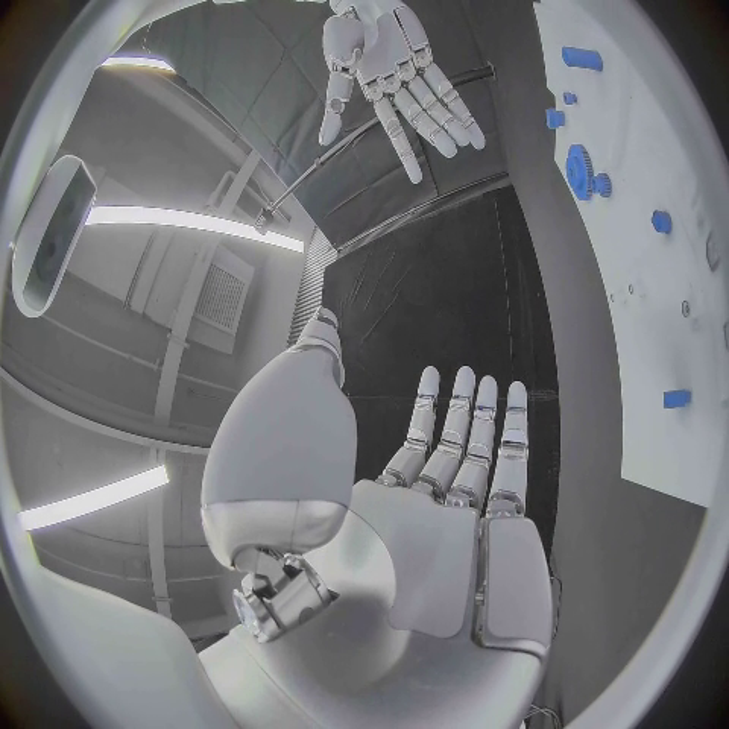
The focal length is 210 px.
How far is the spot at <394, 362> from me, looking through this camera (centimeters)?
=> 98.2 centimeters
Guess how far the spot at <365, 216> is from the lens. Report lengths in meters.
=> 1.187 meters
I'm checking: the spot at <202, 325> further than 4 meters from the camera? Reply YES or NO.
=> NO
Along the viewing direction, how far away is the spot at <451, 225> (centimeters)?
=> 87.3 centimeters
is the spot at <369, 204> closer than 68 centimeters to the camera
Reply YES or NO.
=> NO
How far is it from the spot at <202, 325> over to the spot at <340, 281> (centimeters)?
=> 156.0 centimeters
